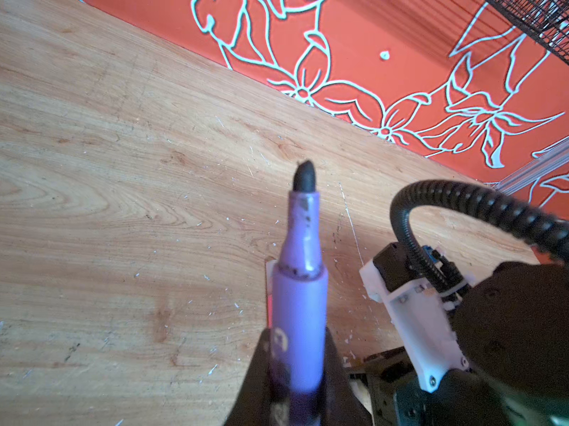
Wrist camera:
- How far is the purple pen at 299,291 to point 200,64?
- Best guess: 48.0 centimetres.
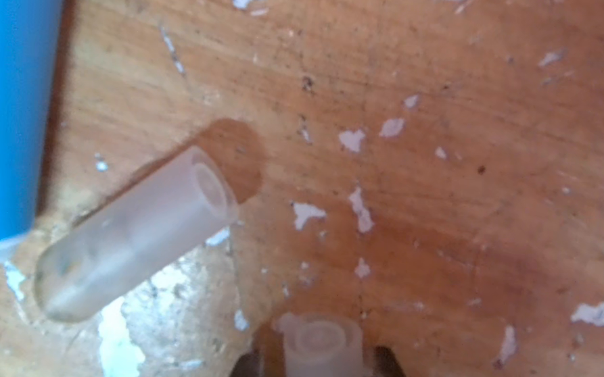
- How far is point 136,76 to the blue pen at 11,3?
- Best guess: 2.3 centimetres.
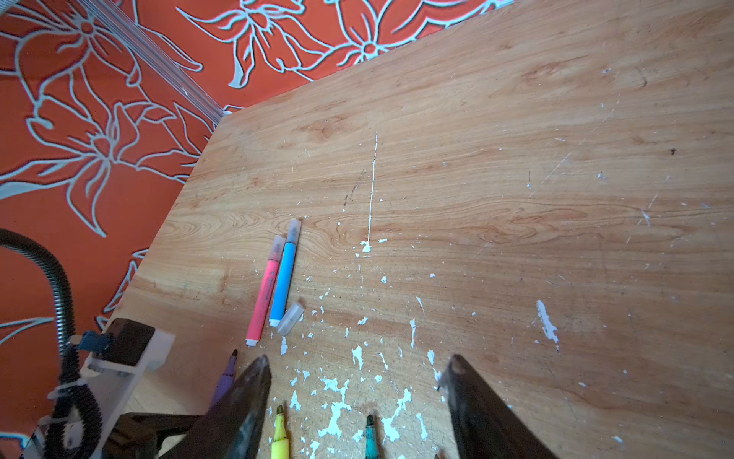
- How far is point 231,325 to the pink pen at 264,293?
- Best guess: 7.2 centimetres.
